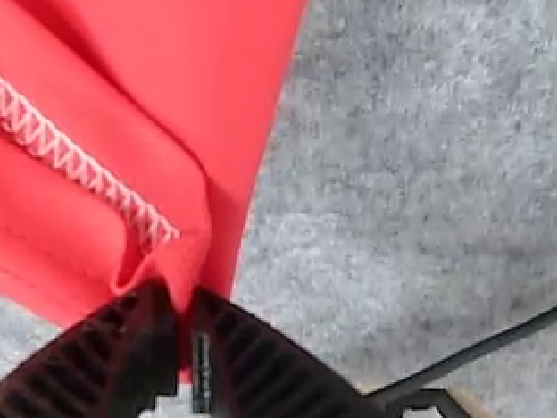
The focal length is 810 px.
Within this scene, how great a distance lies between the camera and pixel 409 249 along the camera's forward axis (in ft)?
0.728

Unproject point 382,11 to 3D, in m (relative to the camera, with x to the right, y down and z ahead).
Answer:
(0.023, -0.043, 0.178)

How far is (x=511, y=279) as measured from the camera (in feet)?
0.759

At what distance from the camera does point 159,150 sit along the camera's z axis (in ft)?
0.520

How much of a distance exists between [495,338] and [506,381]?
2.5cm

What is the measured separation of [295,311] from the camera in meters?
0.236

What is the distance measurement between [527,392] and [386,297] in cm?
6.5

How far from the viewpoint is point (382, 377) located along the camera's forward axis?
258 millimetres

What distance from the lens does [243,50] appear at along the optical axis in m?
0.156

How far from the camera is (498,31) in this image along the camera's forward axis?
7.20 inches

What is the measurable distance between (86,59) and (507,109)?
0.100 m

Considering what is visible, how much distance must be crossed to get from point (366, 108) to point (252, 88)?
0.044 m

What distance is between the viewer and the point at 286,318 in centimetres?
23.8

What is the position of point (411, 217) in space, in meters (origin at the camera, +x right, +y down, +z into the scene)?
(0.035, 0.002, 0.215)

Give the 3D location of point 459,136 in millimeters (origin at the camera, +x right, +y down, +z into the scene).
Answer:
(44, -18, 200)

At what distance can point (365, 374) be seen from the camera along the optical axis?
10.11 inches

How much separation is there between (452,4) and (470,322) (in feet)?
0.334

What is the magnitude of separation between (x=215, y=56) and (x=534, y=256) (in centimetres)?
11.6
